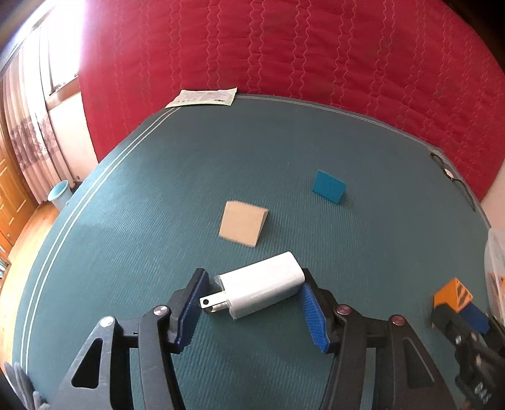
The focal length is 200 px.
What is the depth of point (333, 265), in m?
0.135
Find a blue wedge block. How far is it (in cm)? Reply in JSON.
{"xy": [328, 191], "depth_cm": 17.2}
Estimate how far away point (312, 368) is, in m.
0.089
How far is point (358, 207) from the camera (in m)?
0.175
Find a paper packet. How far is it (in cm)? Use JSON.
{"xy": [205, 98], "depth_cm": 34.3}
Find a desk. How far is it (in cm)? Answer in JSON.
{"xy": [158, 205], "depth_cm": 16.4}
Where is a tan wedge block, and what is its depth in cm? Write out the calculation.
Location: (243, 227)
Edge pixels: (222, 217), (262, 229)
Apparent size = √((262 − 222)² + (229 − 217)²) = 42 px
Physical size ≈ 3.0 cm
Distance = focal length × physical size ÷ apparent size = 200 × 3.0 ÷ 42 = 14.3 cm
